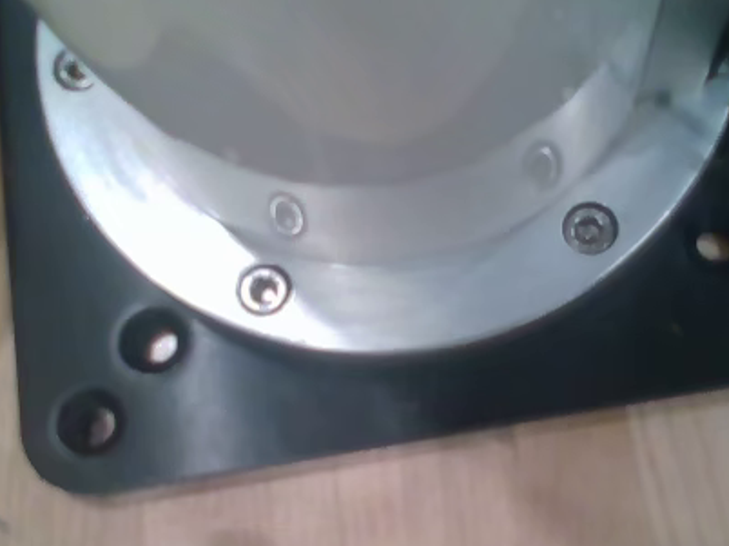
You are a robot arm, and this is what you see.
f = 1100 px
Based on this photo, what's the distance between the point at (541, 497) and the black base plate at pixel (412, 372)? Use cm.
3.0 centimetres
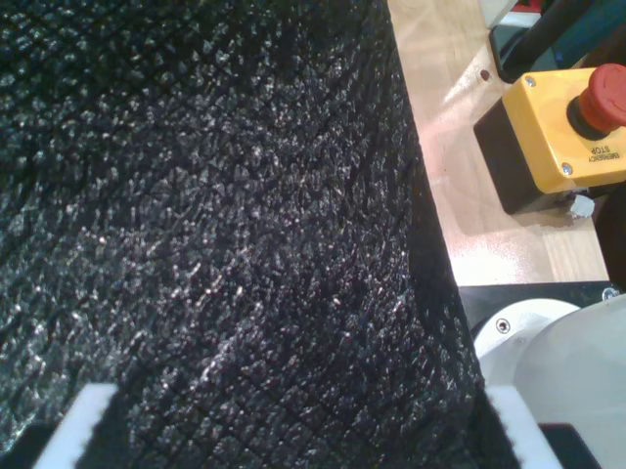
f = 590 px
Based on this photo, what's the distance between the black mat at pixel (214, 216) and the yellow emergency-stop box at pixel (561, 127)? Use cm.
21.8 centimetres
